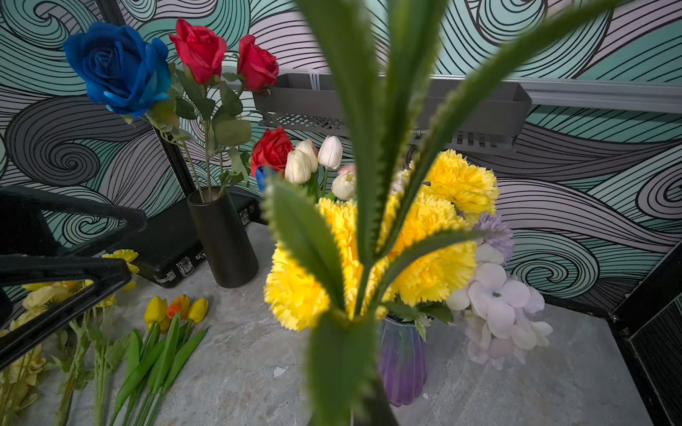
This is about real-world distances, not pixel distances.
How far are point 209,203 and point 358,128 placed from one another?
48.4 centimetres

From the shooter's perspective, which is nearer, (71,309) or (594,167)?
(71,309)

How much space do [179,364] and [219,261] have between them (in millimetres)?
182

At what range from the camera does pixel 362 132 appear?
0.050m

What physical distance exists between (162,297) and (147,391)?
0.197 m

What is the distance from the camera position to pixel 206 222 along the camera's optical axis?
48.0 centimetres

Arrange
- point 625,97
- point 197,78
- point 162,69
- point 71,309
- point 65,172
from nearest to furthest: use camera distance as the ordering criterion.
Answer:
1. point 71,309
2. point 162,69
3. point 197,78
4. point 625,97
5. point 65,172

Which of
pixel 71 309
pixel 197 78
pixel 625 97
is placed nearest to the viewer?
pixel 71 309

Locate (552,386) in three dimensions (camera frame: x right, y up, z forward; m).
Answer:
(0.358, -0.274, 0.400)

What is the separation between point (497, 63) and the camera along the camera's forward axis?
0.053 metres

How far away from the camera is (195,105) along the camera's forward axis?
33.5 centimetres

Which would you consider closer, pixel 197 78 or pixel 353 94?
pixel 353 94

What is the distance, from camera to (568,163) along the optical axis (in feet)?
1.331

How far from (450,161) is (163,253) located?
641 mm

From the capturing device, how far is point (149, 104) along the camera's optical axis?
0.221m

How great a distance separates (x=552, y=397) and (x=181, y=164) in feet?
3.523

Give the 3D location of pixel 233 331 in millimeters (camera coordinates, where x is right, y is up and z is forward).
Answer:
(-211, -220, 488)

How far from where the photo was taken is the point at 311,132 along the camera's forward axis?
0.388m

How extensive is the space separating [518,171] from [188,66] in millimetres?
542

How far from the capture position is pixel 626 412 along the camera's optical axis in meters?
0.370

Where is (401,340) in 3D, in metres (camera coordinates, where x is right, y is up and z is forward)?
(0.078, -0.152, 0.308)

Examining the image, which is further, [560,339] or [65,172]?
[65,172]

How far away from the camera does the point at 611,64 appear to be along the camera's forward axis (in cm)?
32.1
